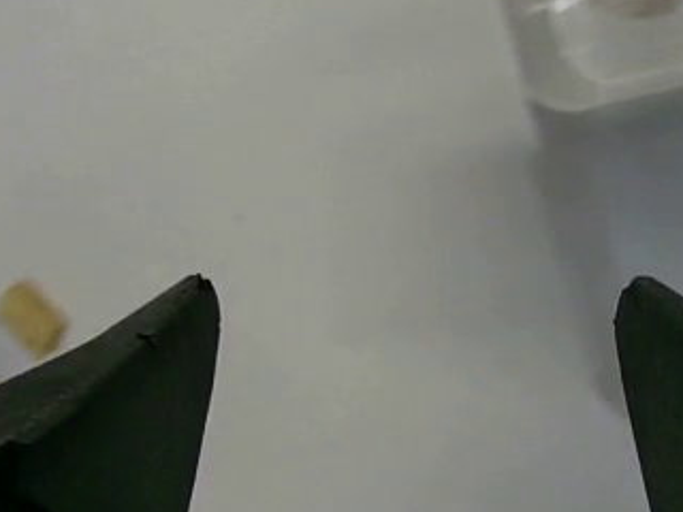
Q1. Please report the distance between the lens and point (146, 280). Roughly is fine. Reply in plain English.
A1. The range from the camera to point (146, 280) is 39 cm.

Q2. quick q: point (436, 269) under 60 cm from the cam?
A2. yes

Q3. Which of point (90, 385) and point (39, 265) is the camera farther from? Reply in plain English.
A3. Of point (90, 385) and point (39, 265), the one farther from the camera is point (39, 265).

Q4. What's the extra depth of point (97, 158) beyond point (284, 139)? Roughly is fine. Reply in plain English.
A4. The distance from the camera to point (97, 158) exceeds that to point (284, 139) by 6 cm.

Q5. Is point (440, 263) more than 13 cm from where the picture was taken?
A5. yes

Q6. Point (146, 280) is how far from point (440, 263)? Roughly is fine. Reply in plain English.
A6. Point (146, 280) lies at a distance from point (440, 263) of about 15 cm.

